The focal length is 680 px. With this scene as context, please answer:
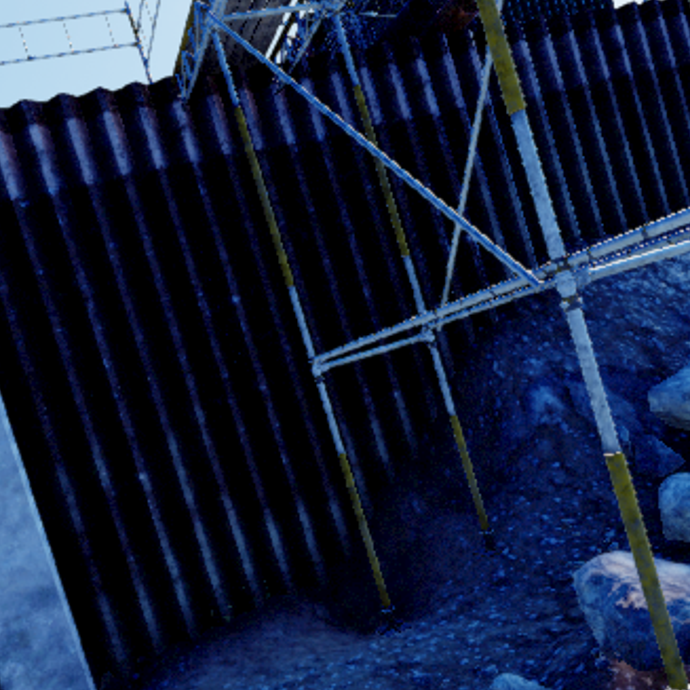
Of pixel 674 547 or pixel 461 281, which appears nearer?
pixel 674 547

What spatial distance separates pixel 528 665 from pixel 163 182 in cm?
752

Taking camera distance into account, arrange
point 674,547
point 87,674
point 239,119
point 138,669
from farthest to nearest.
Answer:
point 138,669 → point 239,119 → point 674,547 → point 87,674

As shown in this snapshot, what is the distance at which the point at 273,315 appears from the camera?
986 cm

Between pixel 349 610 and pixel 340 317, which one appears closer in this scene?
pixel 349 610

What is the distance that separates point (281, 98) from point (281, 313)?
320cm

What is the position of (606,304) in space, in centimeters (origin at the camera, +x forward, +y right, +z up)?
(1110, 393, 54)

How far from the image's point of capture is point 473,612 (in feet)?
23.6

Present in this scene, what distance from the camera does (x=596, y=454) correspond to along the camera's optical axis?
8943 mm

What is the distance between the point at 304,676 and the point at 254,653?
145 cm

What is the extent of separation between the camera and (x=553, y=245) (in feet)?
13.1

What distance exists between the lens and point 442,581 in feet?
27.2

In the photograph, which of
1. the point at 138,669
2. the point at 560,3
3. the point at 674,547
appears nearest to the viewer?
the point at 674,547

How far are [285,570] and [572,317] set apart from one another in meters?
6.66

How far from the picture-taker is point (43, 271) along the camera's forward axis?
8.71 meters

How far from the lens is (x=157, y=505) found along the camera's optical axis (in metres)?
8.78

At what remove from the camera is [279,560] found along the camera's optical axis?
9314 millimetres

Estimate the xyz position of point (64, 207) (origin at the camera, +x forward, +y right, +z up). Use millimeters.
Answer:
(8964, -3794, 1824)

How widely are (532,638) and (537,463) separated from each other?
331cm

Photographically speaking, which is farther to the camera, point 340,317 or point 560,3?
point 560,3

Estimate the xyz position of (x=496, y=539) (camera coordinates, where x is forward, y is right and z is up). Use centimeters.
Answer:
(828, 182, -239)

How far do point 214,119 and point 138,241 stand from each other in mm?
2128

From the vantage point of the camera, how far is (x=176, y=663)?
8198 millimetres
